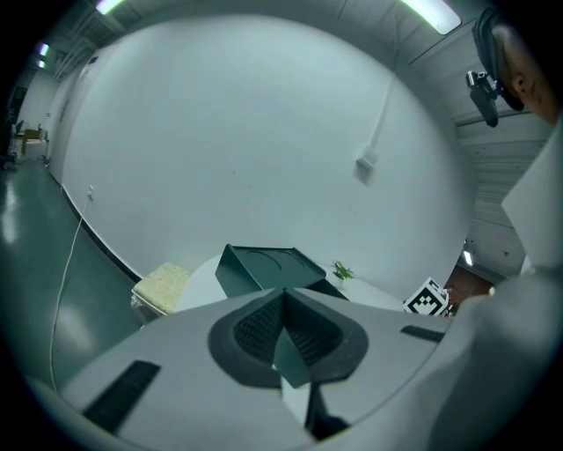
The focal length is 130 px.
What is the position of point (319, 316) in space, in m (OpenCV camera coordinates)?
(0.022, 0.054, 0.068)

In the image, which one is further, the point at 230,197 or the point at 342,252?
the point at 342,252

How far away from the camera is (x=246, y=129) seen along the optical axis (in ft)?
1.65

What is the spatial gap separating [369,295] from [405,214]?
0.55 m

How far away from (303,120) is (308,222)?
476 millimetres

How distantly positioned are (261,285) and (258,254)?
0.11 meters

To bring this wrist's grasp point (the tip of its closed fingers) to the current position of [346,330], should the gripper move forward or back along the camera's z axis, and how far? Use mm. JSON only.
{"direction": "back", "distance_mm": 59}

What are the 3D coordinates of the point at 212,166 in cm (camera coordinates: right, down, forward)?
(-31.1, -25.8, 52.7)

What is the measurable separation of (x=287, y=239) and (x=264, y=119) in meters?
0.56

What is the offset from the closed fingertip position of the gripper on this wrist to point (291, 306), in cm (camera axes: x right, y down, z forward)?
(-0.1, 1.1, -1.5)

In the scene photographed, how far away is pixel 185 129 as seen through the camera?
0.47m

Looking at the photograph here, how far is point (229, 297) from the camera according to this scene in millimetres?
217

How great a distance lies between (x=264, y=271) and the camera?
240 mm

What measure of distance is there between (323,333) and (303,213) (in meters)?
0.55

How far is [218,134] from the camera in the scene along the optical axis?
49.8 cm

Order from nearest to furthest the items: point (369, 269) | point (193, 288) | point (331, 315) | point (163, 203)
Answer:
point (331, 315), point (193, 288), point (163, 203), point (369, 269)

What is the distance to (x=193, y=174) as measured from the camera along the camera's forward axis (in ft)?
1.73

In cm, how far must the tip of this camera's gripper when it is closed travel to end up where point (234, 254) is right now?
15.1

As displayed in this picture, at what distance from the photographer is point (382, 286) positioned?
2.437 ft

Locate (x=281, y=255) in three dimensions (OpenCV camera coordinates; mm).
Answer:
(0, 84, 348)

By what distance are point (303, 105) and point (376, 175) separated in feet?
1.64

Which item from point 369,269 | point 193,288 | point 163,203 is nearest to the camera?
point 193,288

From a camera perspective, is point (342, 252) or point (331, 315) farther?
point (342, 252)

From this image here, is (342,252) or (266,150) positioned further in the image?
(342,252)

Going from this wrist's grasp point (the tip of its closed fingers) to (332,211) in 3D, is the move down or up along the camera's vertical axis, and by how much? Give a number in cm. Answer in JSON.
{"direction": "up", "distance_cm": 11.4}

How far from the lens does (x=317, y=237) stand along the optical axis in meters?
0.63

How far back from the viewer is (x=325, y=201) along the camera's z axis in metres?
0.59
